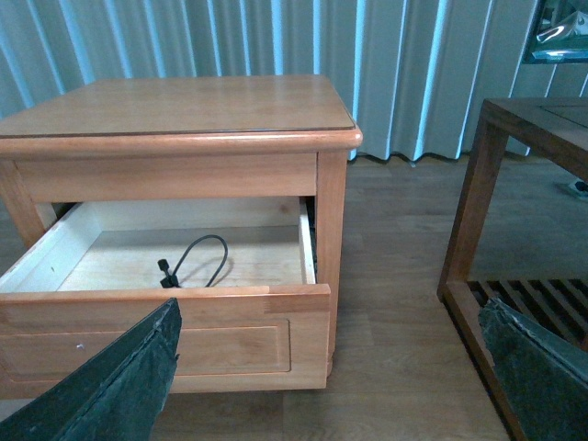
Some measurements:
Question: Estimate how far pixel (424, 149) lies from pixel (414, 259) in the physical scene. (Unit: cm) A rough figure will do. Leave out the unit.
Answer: 76

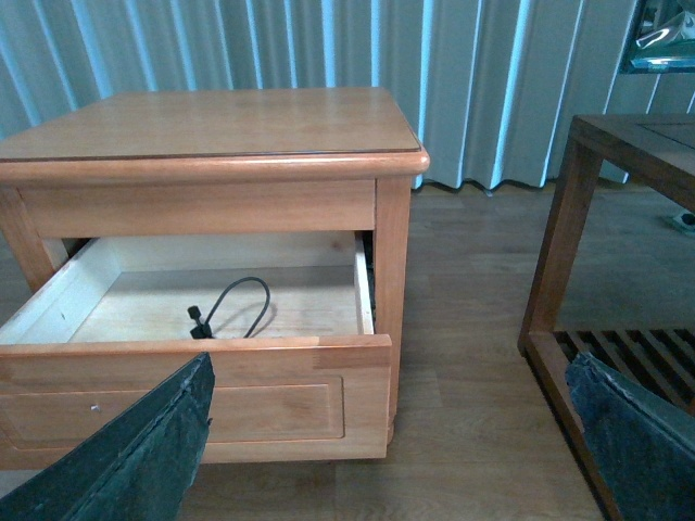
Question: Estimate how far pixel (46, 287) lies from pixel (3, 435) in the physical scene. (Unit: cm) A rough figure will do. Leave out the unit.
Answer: 16

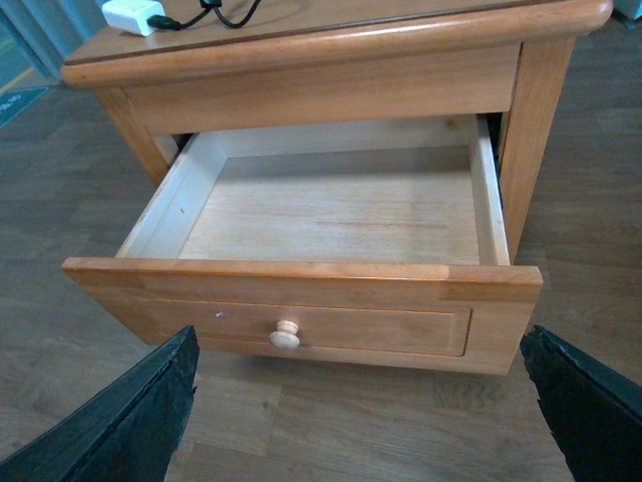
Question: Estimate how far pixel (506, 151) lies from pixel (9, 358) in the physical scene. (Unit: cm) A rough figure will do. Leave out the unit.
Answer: 97

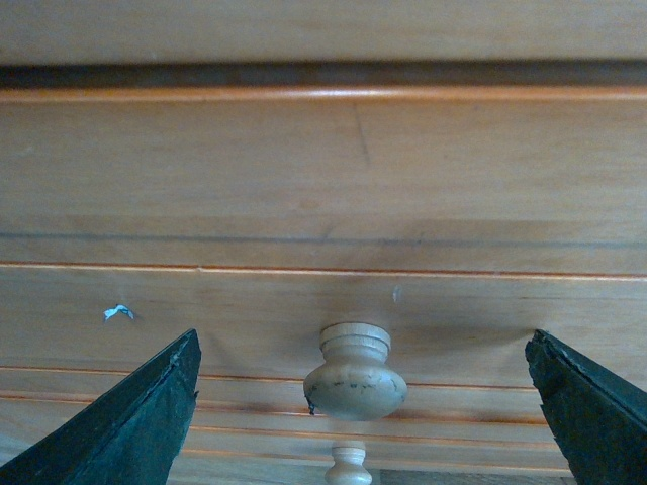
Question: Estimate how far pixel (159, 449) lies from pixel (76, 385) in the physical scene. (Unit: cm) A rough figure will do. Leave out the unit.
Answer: 10

